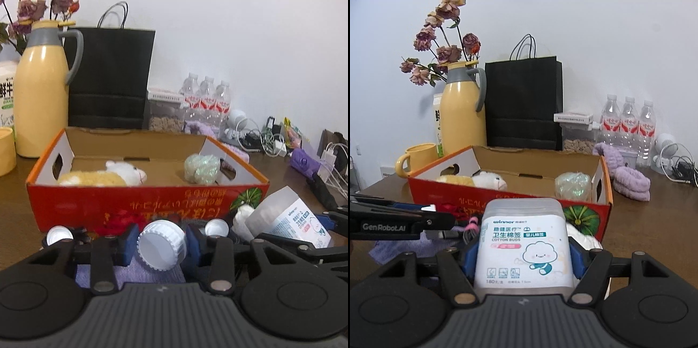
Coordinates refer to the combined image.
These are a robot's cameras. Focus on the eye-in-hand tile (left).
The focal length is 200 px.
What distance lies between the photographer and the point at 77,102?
0.490m

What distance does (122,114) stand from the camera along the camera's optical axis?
1.768 feet

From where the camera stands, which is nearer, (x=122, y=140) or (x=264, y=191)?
(x=264, y=191)

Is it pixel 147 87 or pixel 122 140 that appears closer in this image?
pixel 122 140

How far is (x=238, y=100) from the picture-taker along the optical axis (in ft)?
2.420

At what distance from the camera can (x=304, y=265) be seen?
0.062 m

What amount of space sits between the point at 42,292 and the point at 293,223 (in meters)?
0.173

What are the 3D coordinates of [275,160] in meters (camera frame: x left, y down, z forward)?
(-0.373, -0.052, 0.668)

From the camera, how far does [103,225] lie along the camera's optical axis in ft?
0.736

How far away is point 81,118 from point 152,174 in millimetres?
293

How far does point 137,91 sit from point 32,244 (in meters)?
0.463

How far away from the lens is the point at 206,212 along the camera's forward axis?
0.268 metres

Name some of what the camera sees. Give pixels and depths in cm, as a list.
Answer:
- white ribbed plastic cap (162, 247): 12.6 cm

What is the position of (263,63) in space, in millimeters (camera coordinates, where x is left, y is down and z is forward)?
(-377, -462, 684)

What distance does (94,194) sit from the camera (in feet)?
0.654

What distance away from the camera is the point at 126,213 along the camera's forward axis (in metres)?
0.225

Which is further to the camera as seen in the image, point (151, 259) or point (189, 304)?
point (151, 259)

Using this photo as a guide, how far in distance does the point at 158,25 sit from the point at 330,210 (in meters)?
0.749
